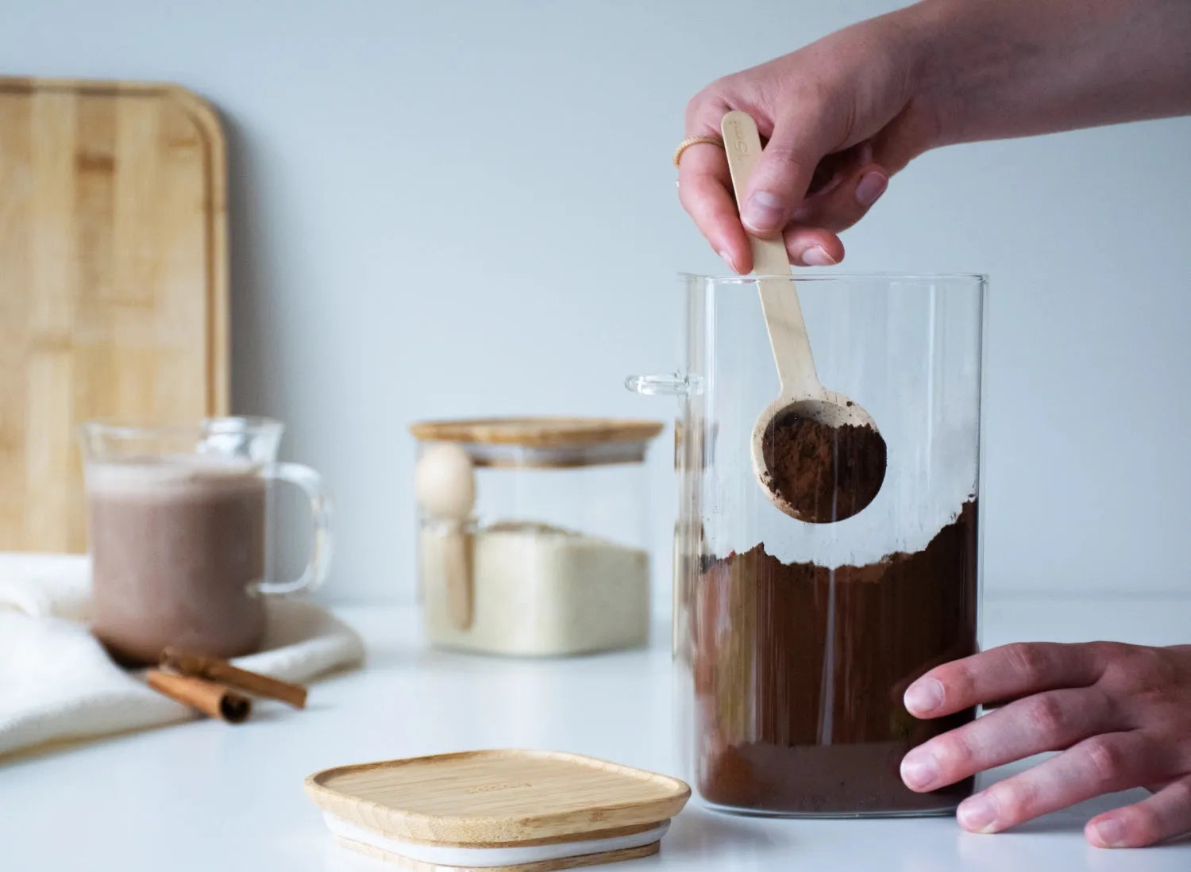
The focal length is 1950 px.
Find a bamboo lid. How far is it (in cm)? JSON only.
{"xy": [536, 432], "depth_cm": 89.4}
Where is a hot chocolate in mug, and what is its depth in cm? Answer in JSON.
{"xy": [190, 534], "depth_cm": 82.6}
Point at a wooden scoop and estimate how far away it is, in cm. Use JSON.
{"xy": [803, 390], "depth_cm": 59.7}
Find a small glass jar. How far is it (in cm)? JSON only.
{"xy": [834, 583], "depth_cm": 59.6}
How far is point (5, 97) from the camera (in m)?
1.018
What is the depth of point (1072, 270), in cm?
106.7
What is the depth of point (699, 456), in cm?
62.4
